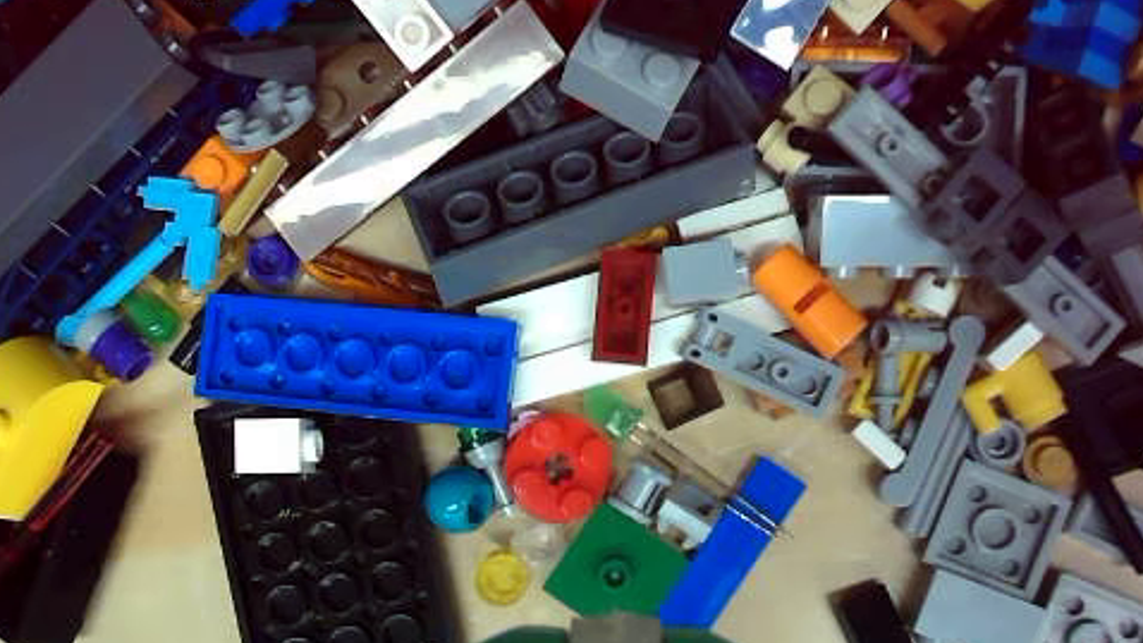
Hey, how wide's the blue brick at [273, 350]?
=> It's about 1 inch across.
